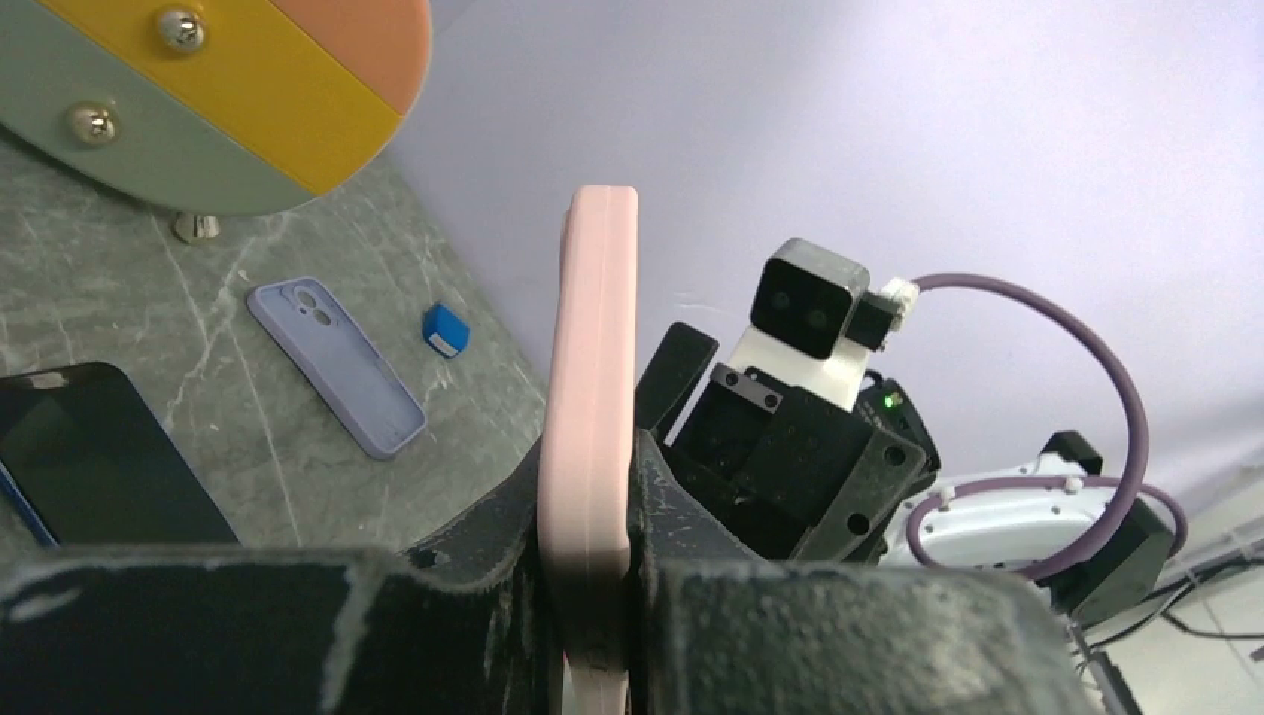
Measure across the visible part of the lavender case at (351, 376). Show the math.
Physical size ≈ 15.4 cm
Opposite edges: (275, 283), (405, 442)
Size in pixels = √((405 - 275)² + (442 - 283)²) = 205 px
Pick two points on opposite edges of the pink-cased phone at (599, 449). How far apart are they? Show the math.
Physical size ≈ 1.2 cm
Opposite edges: (542, 448), (631, 450)
Size in pixels = √((631 - 542)² + (450 - 448)²) = 89 px
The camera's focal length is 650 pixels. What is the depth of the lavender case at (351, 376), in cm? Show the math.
Depth = focal length × physical size / size in pixels = 650 × 15.4 / 205 = 48.8 cm
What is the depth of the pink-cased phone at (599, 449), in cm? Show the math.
Depth = focal length × physical size / size in pixels = 650 × 1.2 / 89 = 8.8 cm
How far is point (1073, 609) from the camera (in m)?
0.448
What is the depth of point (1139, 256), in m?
0.696
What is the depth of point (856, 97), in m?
0.717
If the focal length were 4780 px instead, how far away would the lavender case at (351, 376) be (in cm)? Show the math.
Depth = focal length × physical size / size in pixels = 4780 × 15.4 / 205 = 359.1 cm
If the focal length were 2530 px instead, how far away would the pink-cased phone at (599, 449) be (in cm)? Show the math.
Depth = focal length × physical size / size in pixels = 2530 × 1.2 / 89 = 34.1 cm
